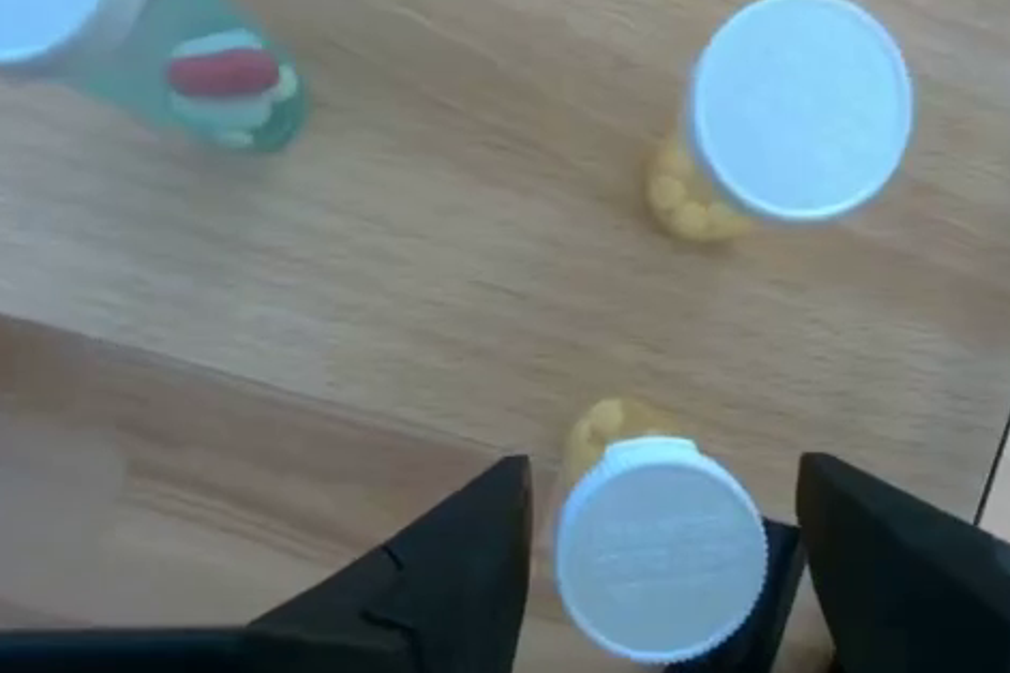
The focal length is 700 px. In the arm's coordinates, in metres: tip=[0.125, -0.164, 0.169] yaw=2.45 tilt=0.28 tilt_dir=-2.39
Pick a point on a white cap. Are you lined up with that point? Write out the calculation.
White cap: at (661, 558)
Going straight down, the gripper lands at: (677, 481)
Error right in the picture ≈ -0.005 m
Error up in the picture ≈ -0.003 m
Picture right, in the arm's axes = (cos(yaw), sin(yaw)) = (cos(2.45), sin(2.45)) = (-0.770, 0.638)
Picture up, in the arm's axes = (-sin(yaw), cos(yaw)) = (-0.638, -0.770)
Move = error right × picture right + error up × picture up = -0.005 × (-0.770, 0.638) + (-0.003) × (-0.638, -0.770) = (0.006, -0.001) m
Target = tip + move = (0.125, -0.164) + (0.006, -0.001) = (0.131, -0.165) m
Length of the move = √(0.006² + (-0.001)²) = 0.006 m
Lined up (within 0.02 m)? 0.006 < 0.02, so yes
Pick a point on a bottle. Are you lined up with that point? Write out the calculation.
Bottle: at (140, 39)
Going straight down, the gripper lands at: (677, 481)
Error right in the picture ≈ -0.068 m
Error up in the picture ≈ 0.059 m
Picture right, in the arm's axes = (cos(yaw), sin(yaw)) = (cos(2.45), sin(2.45)) = (-0.770, 0.638)
Picture up, in the arm's axes = (-sin(yaw), cos(yaw)) = (-0.638, -0.770)
Move = error right × picture right + error up × picture up = -0.068 × (-0.770, 0.638) + 0.059 × (-0.638, -0.770) = (0.015, -0.089) m
Target = tip + move = (0.125, -0.164) + (0.015, -0.089) = (0.140, -0.253) m
Length of the move = √(0.015² + (-0.089)²) = 0.090 m
Lined up (within 0.02 m)? 0.090 ≥ 0.02, so no
